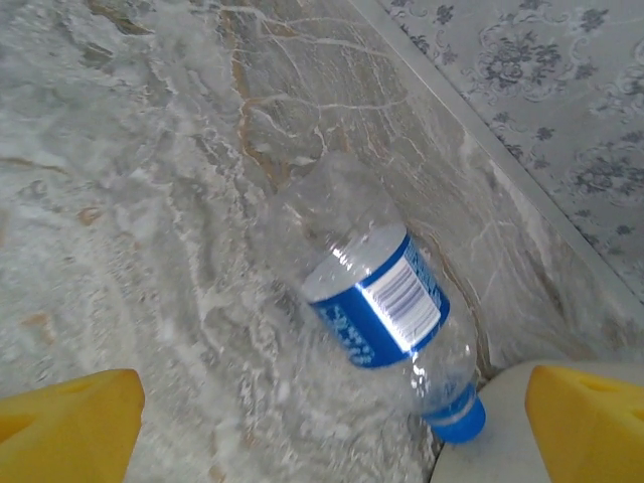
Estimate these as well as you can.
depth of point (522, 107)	28.5 cm
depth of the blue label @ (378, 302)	16.0 cm
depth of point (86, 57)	17.3 cm
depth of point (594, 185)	30.8 cm
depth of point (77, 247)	16.2 cm
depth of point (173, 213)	18.1 cm
